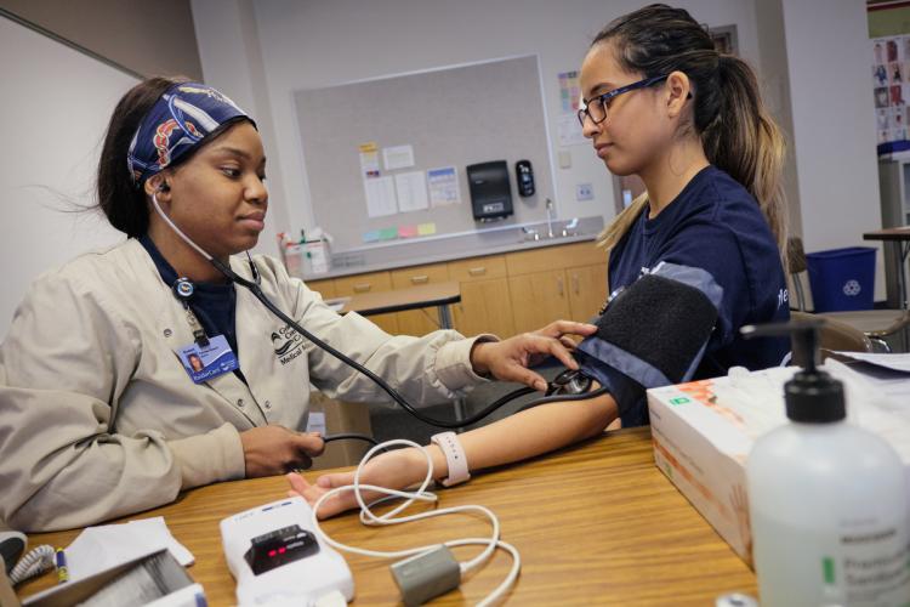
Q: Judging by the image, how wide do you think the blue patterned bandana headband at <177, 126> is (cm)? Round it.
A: 8 centimeters.
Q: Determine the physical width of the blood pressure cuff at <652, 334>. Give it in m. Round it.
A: 0.16 meters.
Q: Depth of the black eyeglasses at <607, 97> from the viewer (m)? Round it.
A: 1.15 meters.
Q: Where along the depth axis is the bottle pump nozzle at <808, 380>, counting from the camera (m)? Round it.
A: 0.51 meters.
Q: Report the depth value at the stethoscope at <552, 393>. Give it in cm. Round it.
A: 100 centimeters.
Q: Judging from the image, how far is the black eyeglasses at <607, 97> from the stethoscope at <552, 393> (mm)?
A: 433 millimeters.
